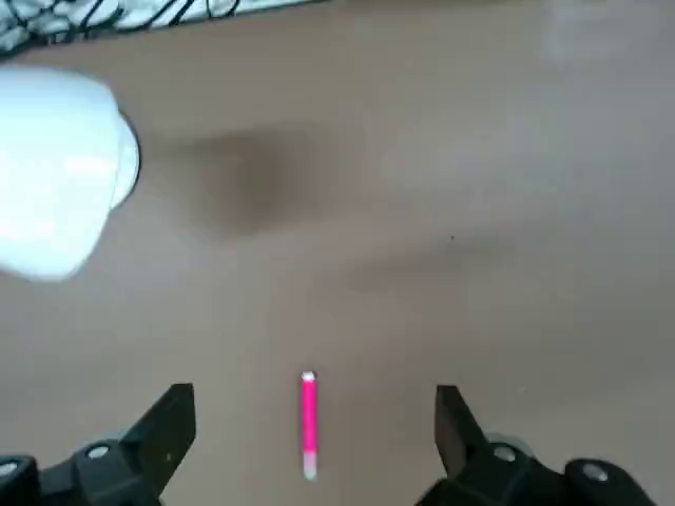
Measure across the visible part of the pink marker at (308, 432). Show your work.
True size ~ 13.9 cm
Edge pixels: (307, 371), (310, 480)
Apparent size = sqrt((310 - 307)**2 + (480 - 371)**2) = 109 px
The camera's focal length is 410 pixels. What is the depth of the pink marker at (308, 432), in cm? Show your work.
Distance = focal length * true size / apparent size = 410 * 13.9 / 109 = 52.3 cm
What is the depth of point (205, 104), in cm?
46.2
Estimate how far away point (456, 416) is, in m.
0.114
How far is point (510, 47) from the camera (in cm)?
49.3
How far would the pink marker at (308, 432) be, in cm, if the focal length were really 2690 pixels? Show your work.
Distance = focal length * true size / apparent size = 2690 * 13.9 / 109 = 343.0 cm
